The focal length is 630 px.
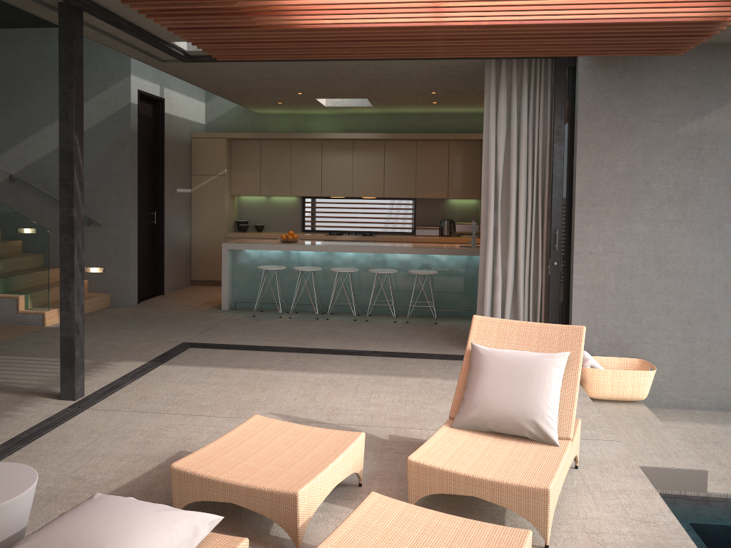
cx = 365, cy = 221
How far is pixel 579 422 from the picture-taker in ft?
12.1

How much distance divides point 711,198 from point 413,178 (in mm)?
5274

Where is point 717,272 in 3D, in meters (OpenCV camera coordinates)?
(3.13, 0.46, 5.62)

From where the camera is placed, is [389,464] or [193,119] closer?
[389,464]

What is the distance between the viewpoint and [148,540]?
2.15 m

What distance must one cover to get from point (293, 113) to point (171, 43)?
5.08 meters

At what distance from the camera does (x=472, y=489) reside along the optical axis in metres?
2.99

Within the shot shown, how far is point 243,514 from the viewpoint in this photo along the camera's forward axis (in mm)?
3131

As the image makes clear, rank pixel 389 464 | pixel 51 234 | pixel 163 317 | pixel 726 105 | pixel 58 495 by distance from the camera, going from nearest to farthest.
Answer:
pixel 58 495 → pixel 389 464 → pixel 726 105 → pixel 163 317 → pixel 51 234

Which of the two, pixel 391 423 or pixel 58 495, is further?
pixel 391 423

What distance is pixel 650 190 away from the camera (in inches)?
223

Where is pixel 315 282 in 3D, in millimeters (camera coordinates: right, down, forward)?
(-665, 829, 8456)

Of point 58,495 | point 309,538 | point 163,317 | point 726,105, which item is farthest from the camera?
point 163,317

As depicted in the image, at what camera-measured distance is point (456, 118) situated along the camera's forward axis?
34.8 feet

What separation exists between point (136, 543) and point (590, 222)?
4.71m

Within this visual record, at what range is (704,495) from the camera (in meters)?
4.09

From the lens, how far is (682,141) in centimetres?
561

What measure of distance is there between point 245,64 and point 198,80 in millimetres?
1296

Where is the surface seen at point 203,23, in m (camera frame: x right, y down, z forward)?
(-1.15, -1.40, 4.47)

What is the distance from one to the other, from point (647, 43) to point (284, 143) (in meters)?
6.73

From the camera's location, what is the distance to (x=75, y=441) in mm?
4015

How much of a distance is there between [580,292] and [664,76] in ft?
6.77
